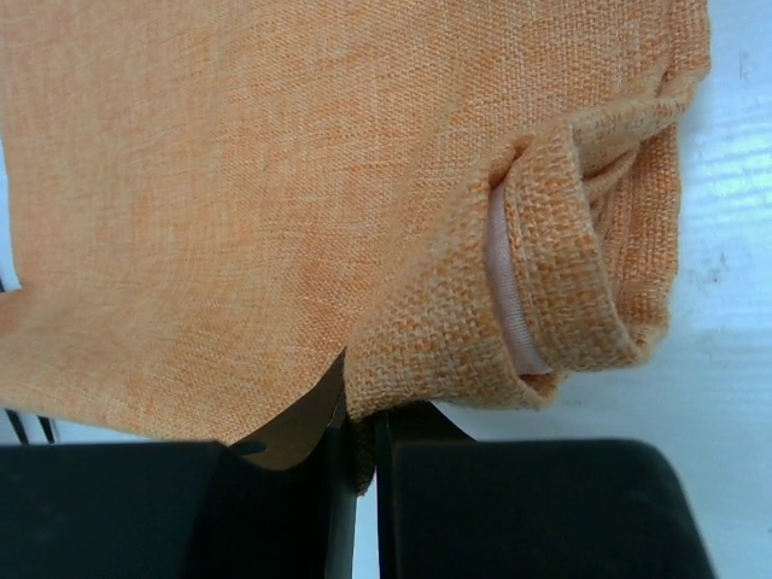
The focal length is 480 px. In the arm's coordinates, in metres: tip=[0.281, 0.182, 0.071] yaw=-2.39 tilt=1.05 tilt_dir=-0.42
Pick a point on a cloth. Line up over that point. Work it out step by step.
Cloth: at (241, 181)
Going straight down, the gripper lands at: (439, 346)
Gap right in the image ≈ -0.106 m
Gap up in the image ≈ 0.081 m
Image right, in the arm's axes = (cos(yaw), sin(yaw)) = (cos(-2.39), sin(-2.39)) = (-0.731, -0.683)
Image up, in the arm's axes = (-sin(yaw), cos(yaw)) = (0.683, -0.731)
Move = gap right × image right + gap up × image up = -0.106 × (-0.731, -0.683) + 0.081 × (0.683, -0.731) = (0.133, 0.013) m
New position = tip + move = (0.281, 0.182) + (0.133, 0.013) = (0.414, 0.195) m
Length of the move = √(0.133² + 0.013²) = 0.134 m
Lined up before moving (within 0.02 m)? 0.134 ≥ 0.02, so no
